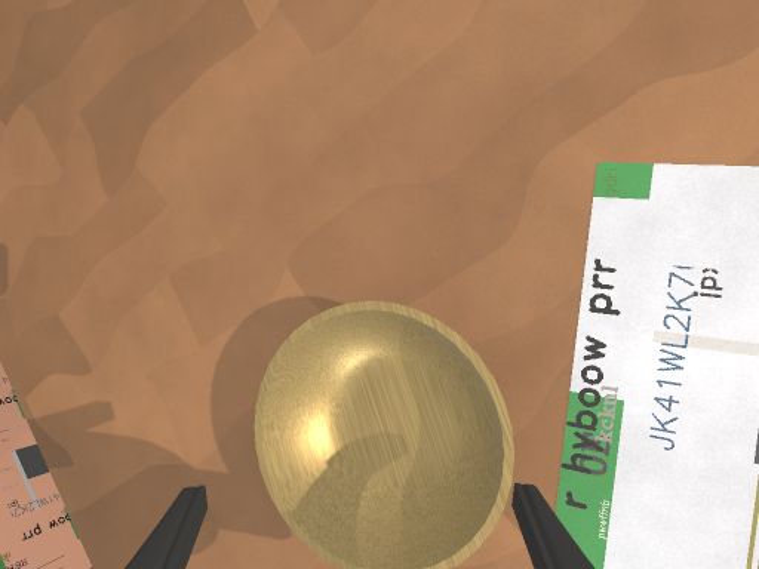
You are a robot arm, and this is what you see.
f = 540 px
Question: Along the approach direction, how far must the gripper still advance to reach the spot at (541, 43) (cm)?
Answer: 8.3 cm

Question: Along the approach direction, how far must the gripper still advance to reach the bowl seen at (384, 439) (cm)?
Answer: 5.1 cm

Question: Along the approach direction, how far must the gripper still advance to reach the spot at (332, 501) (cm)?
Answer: 4.0 cm

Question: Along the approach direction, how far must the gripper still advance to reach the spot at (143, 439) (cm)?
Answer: 9.5 cm

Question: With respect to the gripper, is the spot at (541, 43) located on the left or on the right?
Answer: right

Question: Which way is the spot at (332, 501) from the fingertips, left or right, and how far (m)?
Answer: left 0.011 m

